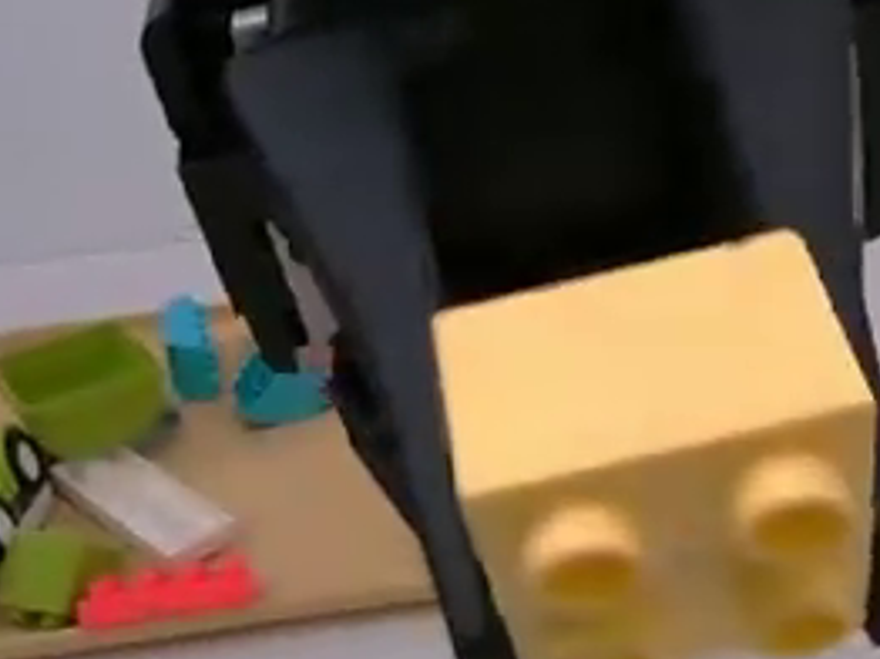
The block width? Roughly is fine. around 32mm
